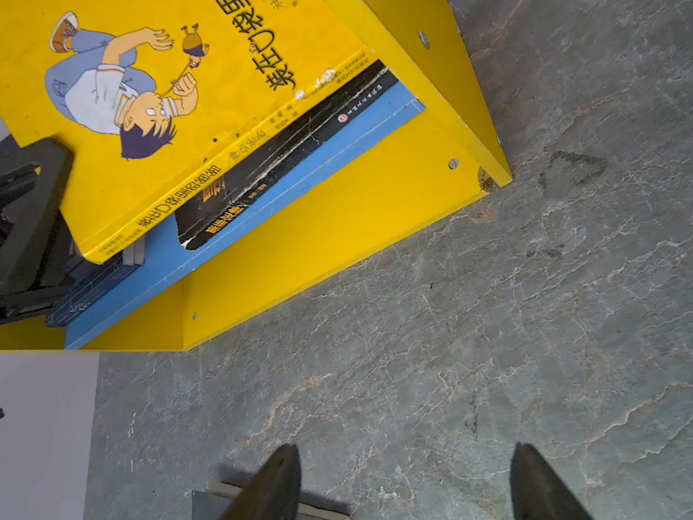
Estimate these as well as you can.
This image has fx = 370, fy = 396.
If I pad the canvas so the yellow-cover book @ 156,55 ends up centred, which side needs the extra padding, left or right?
Left
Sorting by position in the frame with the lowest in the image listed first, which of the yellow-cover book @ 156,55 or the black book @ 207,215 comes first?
The black book
